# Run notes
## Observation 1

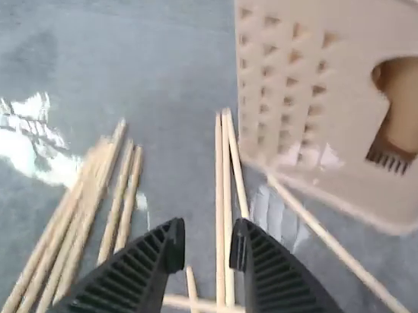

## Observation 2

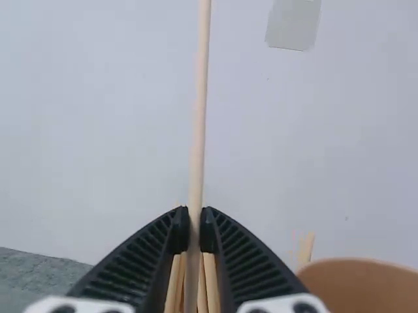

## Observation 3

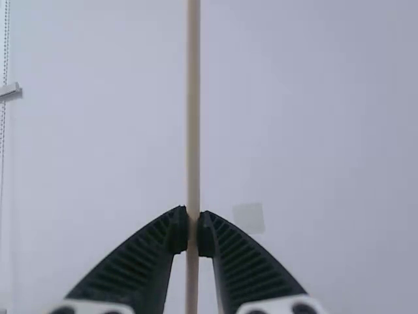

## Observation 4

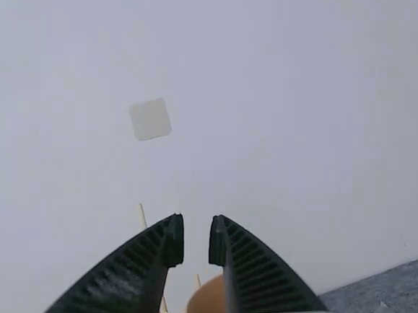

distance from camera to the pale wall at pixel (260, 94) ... 513 millimetres
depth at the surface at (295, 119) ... 518 millimetres
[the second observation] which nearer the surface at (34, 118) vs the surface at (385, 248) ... The surface at (385, 248)
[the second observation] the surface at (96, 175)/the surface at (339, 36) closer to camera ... The surface at (339, 36)
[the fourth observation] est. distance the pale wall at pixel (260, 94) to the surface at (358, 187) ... 220 millimetres
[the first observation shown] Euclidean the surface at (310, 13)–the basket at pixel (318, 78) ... 35 millimetres
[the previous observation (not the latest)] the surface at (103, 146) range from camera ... 666 millimetres
